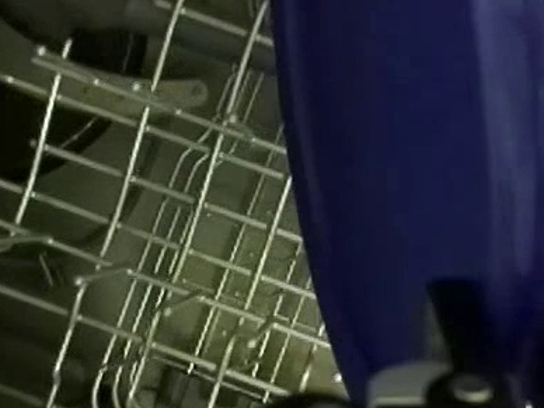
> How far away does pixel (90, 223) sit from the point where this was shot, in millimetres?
542 mm.
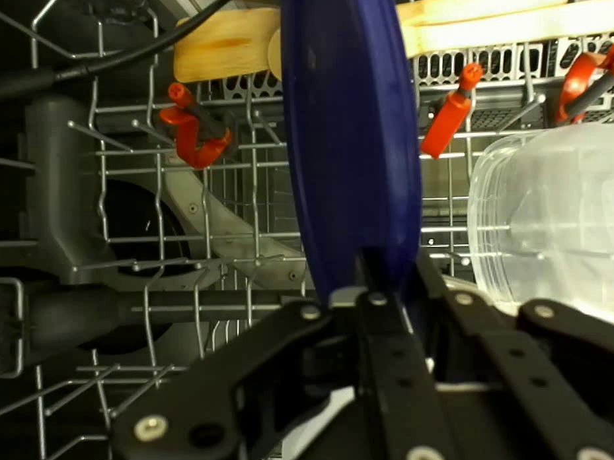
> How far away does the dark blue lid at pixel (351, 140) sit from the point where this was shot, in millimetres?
162 mm.
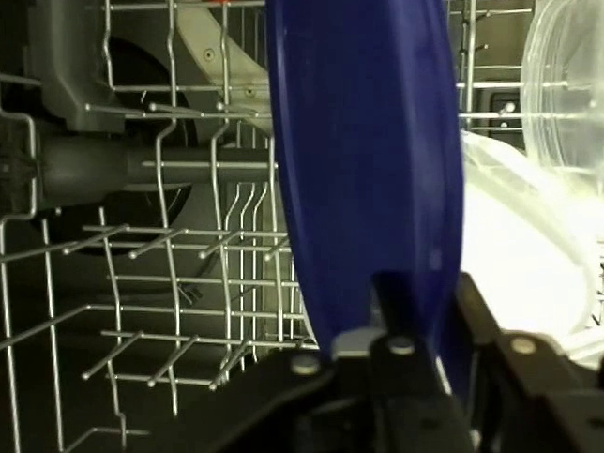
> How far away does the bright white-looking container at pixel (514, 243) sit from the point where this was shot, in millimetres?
365 mm.
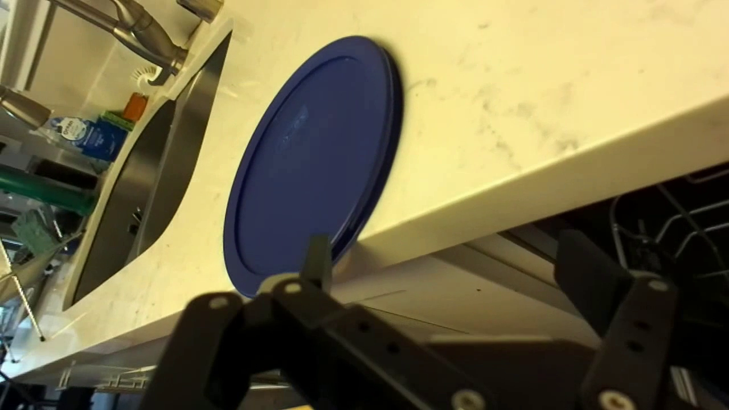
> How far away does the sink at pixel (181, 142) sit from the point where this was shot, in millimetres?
660 mm.
